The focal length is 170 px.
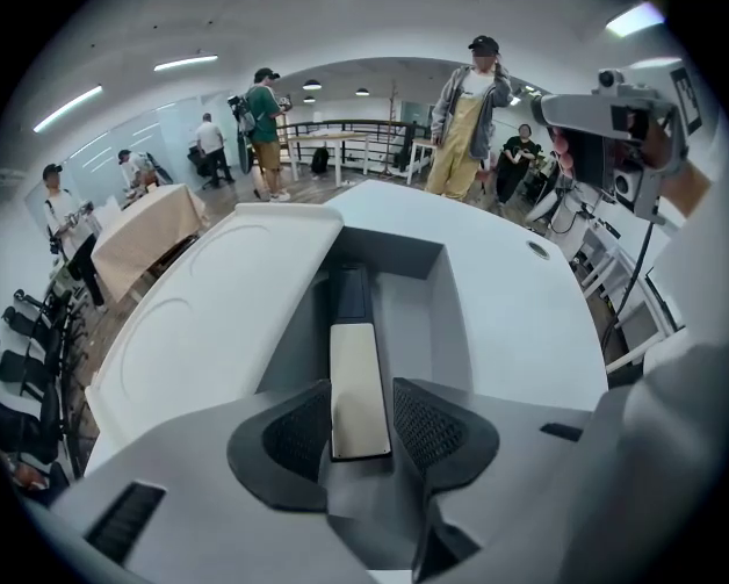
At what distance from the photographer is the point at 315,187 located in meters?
2.46

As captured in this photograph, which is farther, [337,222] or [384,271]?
[384,271]

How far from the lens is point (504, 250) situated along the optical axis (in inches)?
11.04

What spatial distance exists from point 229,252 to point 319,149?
370.1 cm

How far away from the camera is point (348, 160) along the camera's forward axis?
315.4 cm

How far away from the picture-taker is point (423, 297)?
20.1cm

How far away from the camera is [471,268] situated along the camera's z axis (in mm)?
238

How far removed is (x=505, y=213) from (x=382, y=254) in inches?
135.48

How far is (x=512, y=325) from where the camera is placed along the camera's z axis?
0.576ft

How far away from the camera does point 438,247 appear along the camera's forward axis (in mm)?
175

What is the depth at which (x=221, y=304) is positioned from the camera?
0.10m

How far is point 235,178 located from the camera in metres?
3.22

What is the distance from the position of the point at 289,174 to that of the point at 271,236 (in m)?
3.93

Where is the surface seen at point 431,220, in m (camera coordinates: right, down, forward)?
(0.136, -0.147, 0.330)

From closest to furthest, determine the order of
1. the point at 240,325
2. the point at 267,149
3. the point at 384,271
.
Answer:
the point at 240,325, the point at 384,271, the point at 267,149

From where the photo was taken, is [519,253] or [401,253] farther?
[519,253]

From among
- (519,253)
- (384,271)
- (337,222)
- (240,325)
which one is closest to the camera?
(240,325)

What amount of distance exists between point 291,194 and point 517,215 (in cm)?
376.3

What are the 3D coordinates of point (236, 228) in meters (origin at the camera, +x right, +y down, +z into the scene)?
(-0.135, -0.068, 0.155)

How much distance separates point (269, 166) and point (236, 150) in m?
3.82

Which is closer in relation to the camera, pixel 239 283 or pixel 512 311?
pixel 239 283

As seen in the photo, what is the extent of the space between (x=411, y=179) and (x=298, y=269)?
3.48 metres

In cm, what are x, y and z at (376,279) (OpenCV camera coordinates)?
(1.5, -1.6, 21.5)
